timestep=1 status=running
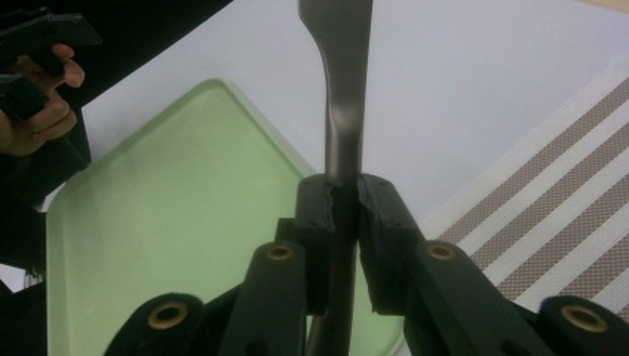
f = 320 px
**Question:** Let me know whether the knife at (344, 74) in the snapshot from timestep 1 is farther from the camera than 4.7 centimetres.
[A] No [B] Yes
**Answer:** B

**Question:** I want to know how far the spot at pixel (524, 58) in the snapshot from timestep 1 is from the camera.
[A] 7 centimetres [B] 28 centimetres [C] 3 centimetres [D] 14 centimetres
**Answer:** B

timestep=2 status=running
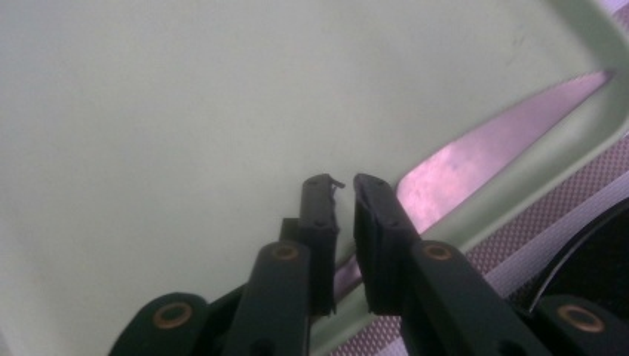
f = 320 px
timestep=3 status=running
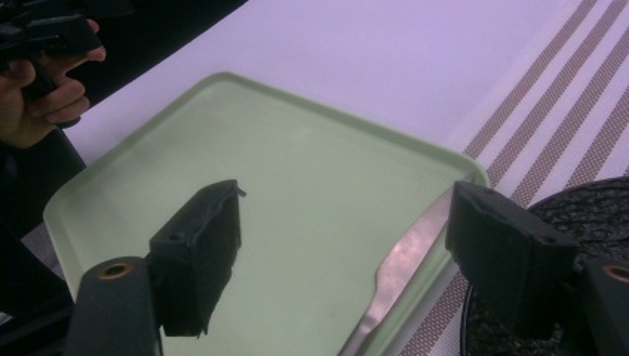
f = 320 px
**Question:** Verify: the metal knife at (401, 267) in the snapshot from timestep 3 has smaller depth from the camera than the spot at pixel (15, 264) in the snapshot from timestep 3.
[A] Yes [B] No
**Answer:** A

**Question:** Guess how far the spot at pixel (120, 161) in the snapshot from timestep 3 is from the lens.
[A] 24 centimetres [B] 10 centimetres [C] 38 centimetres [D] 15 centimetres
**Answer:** C

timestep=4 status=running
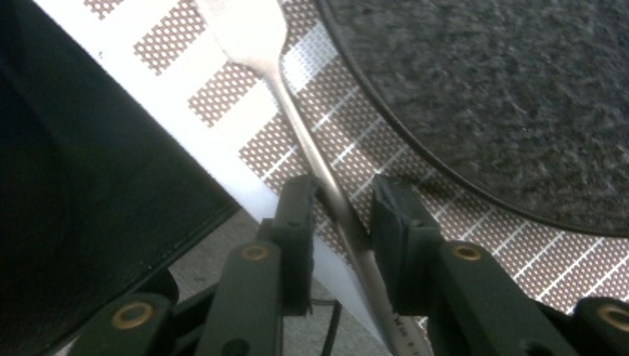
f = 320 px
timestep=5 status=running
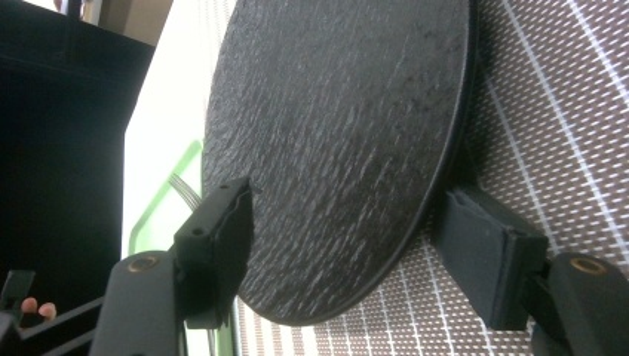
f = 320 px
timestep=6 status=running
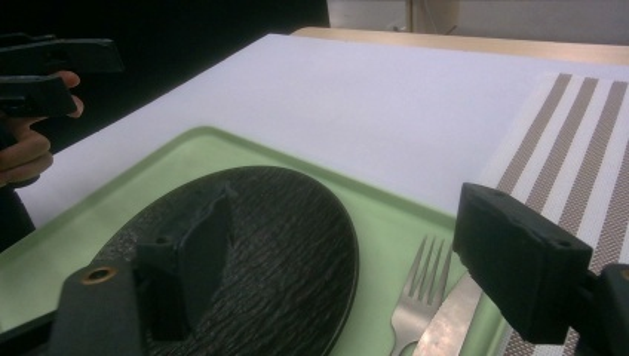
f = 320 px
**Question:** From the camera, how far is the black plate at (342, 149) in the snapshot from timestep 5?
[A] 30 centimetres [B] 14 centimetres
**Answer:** B

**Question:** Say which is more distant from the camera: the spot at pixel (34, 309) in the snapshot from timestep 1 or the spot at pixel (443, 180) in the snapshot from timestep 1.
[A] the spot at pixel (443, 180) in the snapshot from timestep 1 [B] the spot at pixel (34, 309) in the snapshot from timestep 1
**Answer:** B

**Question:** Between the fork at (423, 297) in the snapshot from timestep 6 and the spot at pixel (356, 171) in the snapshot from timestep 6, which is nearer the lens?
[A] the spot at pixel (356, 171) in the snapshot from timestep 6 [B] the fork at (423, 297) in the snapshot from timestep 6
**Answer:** B

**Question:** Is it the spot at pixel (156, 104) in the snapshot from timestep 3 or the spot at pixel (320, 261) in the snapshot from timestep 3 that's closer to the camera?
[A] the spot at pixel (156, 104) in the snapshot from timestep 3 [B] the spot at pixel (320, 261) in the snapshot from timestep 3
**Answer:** B

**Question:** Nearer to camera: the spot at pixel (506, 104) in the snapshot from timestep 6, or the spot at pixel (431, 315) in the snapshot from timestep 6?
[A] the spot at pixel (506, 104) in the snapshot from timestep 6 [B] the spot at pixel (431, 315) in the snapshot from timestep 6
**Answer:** B

